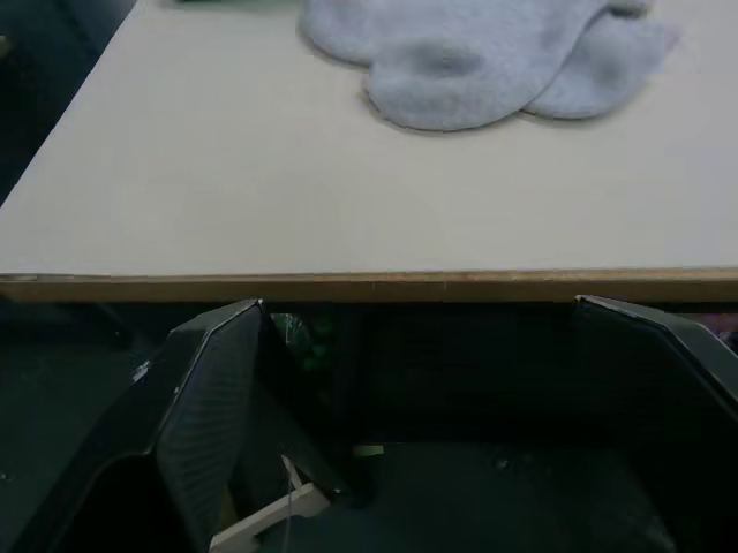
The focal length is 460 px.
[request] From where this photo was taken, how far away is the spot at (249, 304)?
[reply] 102 mm
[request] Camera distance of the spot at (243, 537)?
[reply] 720 mm
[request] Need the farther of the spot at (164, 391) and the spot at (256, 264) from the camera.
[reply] the spot at (256, 264)
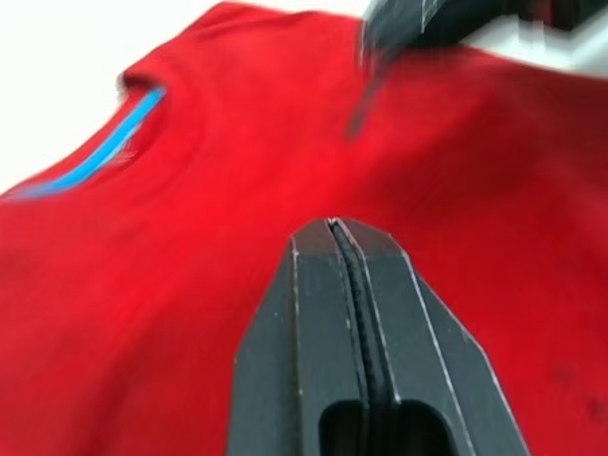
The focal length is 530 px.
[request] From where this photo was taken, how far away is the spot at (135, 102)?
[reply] 225 mm
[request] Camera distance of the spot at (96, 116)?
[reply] 228 mm
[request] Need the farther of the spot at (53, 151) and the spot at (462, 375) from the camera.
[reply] the spot at (53, 151)
